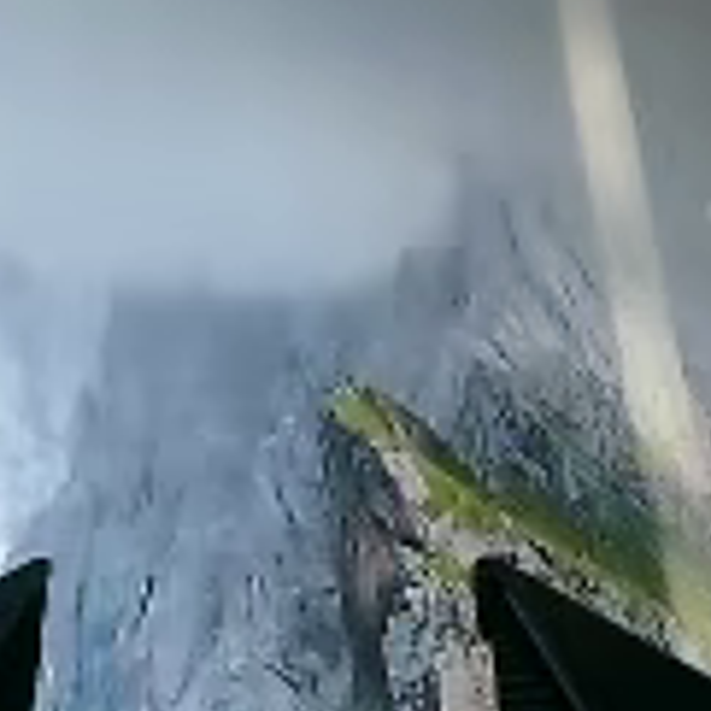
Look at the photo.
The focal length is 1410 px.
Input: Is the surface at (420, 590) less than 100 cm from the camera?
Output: Yes.
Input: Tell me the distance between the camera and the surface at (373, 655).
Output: About 47.6 cm.
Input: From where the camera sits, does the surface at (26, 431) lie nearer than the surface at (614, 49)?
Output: Yes.
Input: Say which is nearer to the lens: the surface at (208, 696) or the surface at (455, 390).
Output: The surface at (208, 696).
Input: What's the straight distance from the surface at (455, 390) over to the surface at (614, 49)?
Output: About 19.2 cm.
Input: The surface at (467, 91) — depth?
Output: About 57.8 cm.
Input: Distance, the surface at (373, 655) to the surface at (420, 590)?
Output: About 3.0 cm.
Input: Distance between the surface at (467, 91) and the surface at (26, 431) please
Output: About 23.9 cm.
